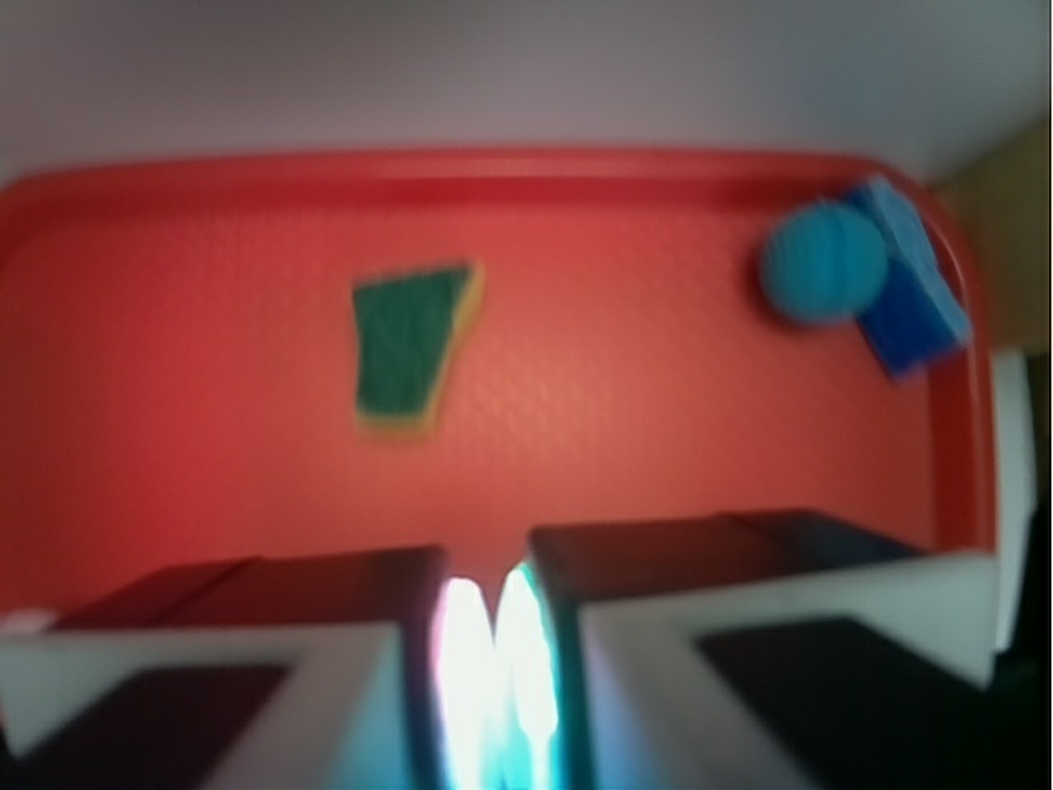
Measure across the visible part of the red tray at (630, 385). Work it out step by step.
True size ≈ 15.4 cm
Edges: (484, 151), (497, 582)
Size in pixels = √((497 - 484)² + (582 - 151)²) = 431 px
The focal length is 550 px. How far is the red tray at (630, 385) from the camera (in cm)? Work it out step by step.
Distance = focal length × true size / size in pixels = 550 × 15.4 / 431 = 19.7 cm
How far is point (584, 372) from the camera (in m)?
0.196
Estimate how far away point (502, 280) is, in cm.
19.7
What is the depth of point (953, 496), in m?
0.189
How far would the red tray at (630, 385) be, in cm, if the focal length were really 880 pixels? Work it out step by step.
Distance = focal length × true size / size in pixels = 880 × 15.4 / 431 = 31.4 cm
